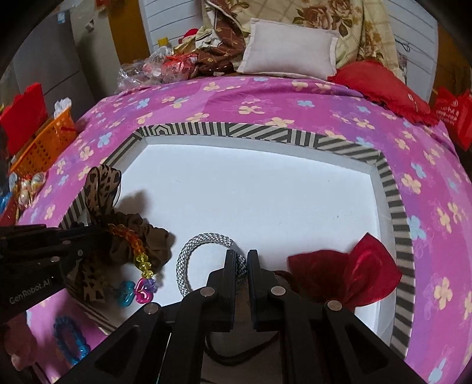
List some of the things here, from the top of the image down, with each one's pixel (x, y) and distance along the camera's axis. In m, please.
- clear plastic bag: [130, 76], 0.572 m
- red bow hair tie: [365, 275], 0.093 m
- silver braided bracelet: [183, 283], 0.127 m

